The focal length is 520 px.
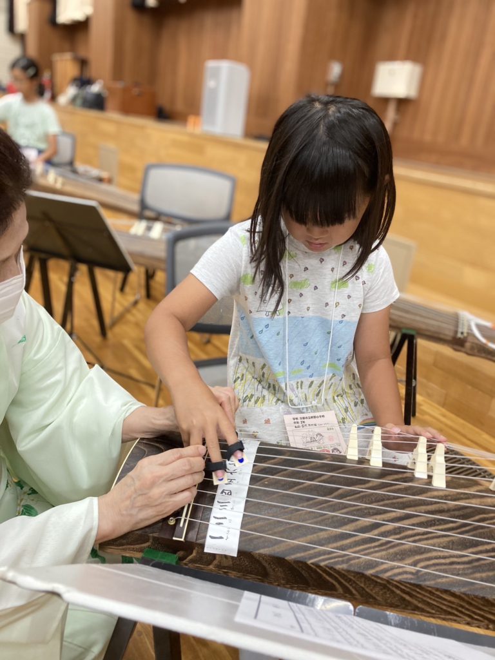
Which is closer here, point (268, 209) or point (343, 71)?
point (268, 209)

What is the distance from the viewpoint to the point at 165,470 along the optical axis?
0.75 metres

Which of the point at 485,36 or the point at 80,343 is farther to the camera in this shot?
the point at 485,36

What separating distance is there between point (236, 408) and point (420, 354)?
44 cm

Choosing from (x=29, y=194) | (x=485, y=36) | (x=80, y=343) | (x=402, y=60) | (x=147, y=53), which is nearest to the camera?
(x=29, y=194)

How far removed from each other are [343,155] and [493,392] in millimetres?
523

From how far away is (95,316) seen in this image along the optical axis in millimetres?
3326

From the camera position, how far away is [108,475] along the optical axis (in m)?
0.98

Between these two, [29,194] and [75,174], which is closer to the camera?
[29,194]

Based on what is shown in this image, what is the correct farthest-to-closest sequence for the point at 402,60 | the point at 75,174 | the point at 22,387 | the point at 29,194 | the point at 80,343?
the point at 402,60, the point at 75,174, the point at 80,343, the point at 29,194, the point at 22,387

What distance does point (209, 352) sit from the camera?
2004mm

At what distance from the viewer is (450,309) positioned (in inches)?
60.5

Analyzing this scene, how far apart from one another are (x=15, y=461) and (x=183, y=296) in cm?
47

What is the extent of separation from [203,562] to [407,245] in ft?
8.16

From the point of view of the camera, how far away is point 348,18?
18.9ft

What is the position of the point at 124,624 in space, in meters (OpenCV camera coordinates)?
(-0.20, 0.48, 0.85)

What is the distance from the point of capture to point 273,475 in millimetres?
824

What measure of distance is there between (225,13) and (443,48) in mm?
3747

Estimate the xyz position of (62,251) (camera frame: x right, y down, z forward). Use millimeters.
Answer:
(-823, -350, 2297)

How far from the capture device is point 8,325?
34.8 inches

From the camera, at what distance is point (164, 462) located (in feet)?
2.52

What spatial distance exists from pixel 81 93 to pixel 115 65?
46.8 inches

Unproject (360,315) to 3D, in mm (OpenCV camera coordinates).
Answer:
(267, -34, 1221)
